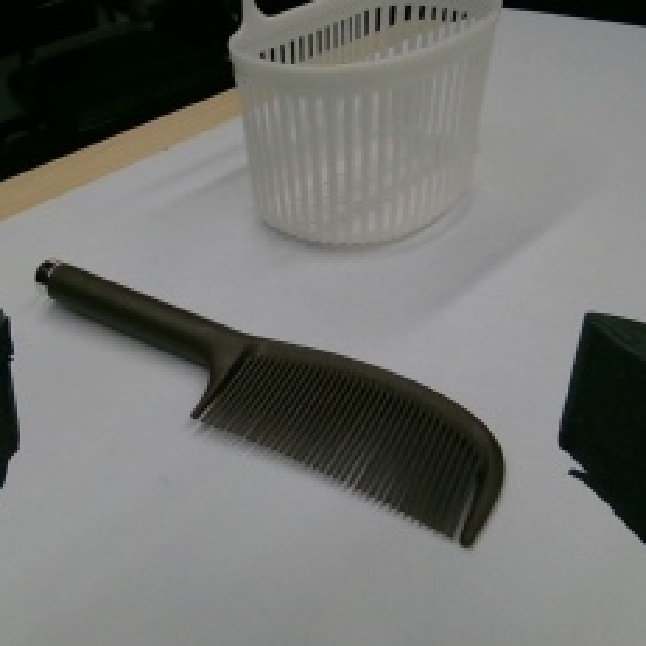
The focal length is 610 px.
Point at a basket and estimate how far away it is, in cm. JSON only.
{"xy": [359, 71], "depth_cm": 23.5}
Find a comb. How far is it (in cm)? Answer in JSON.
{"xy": [314, 404], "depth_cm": 22.3}
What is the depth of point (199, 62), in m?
1.243
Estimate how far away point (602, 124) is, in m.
0.384
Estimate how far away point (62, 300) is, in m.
0.282
